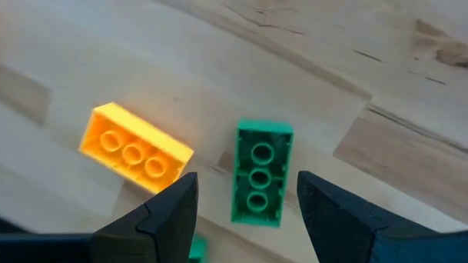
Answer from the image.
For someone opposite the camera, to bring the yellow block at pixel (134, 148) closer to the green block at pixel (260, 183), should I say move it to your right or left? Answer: left
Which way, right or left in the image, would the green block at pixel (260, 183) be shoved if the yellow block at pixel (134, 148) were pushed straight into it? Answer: right
